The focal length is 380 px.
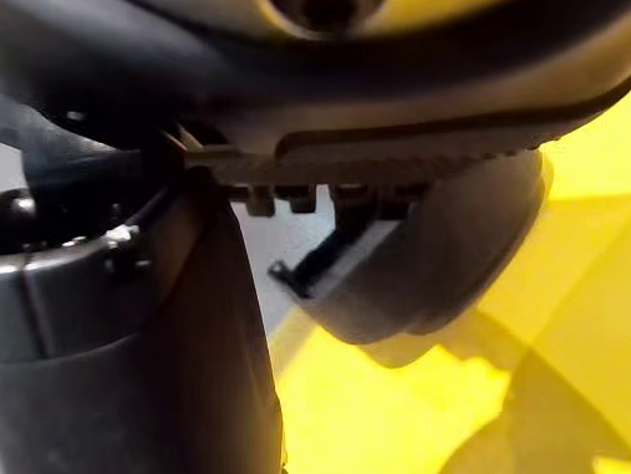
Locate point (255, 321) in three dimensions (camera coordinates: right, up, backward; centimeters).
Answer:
(-1.2, -1.7, -7.7)

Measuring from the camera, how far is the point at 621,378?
13.1cm

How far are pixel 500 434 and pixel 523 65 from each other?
0.452 feet

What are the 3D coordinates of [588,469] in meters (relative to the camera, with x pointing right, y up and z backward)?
(0.087, -0.074, -0.123)

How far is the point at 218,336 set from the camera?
0.205 ft

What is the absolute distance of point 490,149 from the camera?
0.066 metres

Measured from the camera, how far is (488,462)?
140mm

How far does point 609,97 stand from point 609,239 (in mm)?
108

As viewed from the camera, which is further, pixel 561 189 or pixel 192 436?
pixel 561 189

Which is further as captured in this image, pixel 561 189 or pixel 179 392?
pixel 561 189

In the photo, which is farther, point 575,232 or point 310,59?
point 575,232

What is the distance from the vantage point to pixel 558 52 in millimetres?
50

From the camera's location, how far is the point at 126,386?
0.154ft

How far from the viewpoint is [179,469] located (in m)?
0.052

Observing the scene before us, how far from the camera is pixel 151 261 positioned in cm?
4.7

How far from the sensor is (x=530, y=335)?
0.153 meters

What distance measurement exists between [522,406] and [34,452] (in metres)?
0.151

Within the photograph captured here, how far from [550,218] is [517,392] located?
7.3 cm

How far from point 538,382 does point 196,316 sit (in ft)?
0.453

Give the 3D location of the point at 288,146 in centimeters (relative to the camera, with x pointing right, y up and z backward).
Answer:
(-0.5, 1.5, -6.2)

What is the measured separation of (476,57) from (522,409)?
13.8 centimetres
